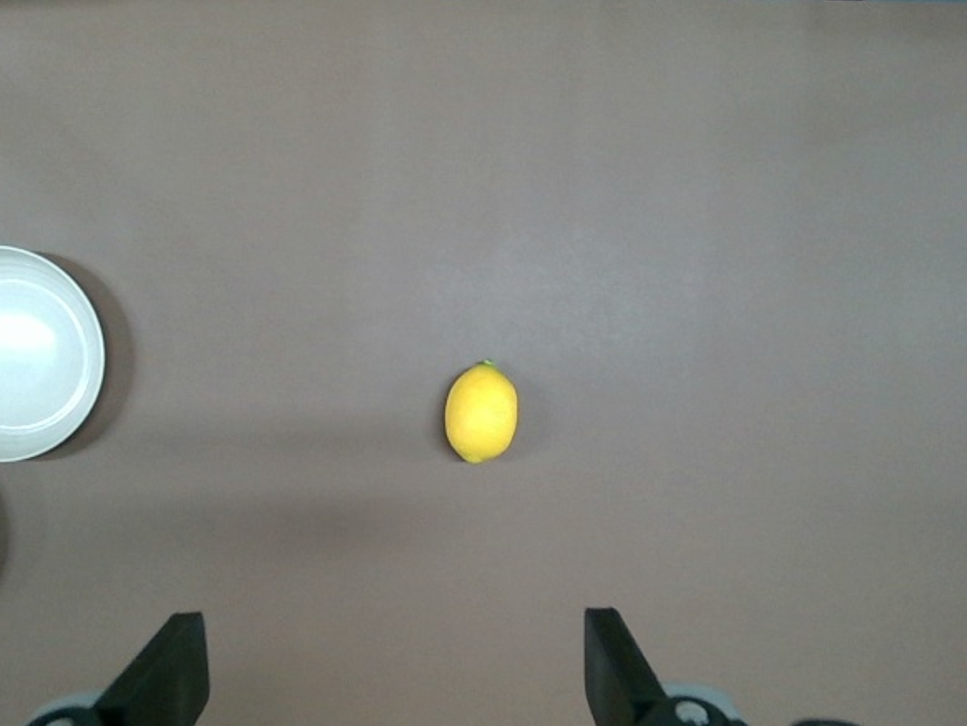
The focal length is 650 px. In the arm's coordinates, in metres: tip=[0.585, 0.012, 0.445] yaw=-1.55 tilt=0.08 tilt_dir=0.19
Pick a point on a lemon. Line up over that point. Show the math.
Lemon: at (481, 399)
Going straight down, the gripper lands at: (430, 431)
Error right in the picture ≈ 0.045 m
Error up in the picture ≈ 0.034 m
Picture right, in the arm's axes = (cos(yaw), sin(yaw)) = (cos(-1.55), sin(-1.55)) = (0.021, -1.000)
Picture up, in the arm's axes = (-sin(yaw), cos(yaw)) = (1.000, 0.021)
Move = error right × picture right + error up × picture up = 0.045 × (0.021, -1.000) + 0.034 × (1.000, 0.021) = (0.035, -0.044) m
Target = tip + move = (0.585, 0.012) + (0.035, -0.044) = (0.620, -0.032) m
Length of the move = √(0.035² + (-0.044)²) = 0.056 m
Lined up already (within 0.02 m)? 0.056 ≥ 0.02, so no
